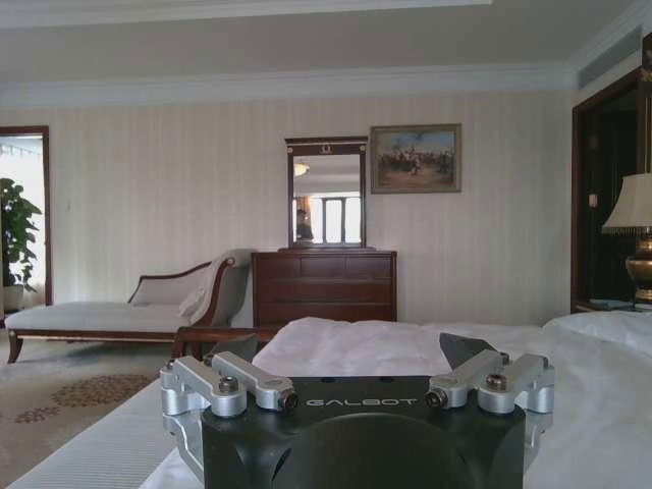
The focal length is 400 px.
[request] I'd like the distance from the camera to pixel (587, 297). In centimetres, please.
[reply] ~333.2 cm
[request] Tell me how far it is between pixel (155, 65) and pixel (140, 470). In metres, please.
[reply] ~3.432 m
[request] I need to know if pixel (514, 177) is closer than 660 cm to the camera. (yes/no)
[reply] Yes
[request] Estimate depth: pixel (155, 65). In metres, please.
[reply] ~3.423 m
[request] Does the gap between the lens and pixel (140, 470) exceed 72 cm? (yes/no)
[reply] Yes
